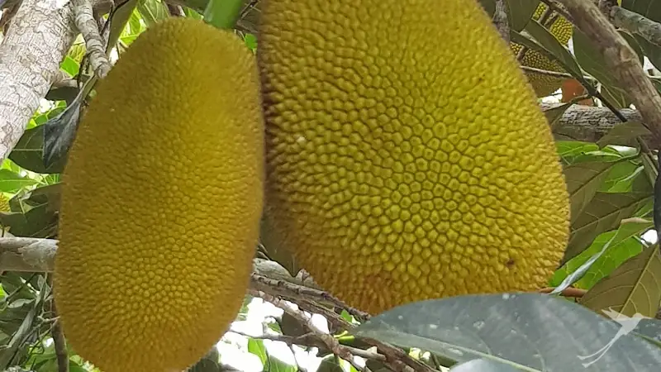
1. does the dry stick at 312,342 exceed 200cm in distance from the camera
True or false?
false
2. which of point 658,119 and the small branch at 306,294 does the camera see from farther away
the small branch at 306,294
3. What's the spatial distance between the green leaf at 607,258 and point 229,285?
~57.0cm
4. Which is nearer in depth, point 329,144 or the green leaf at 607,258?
point 329,144
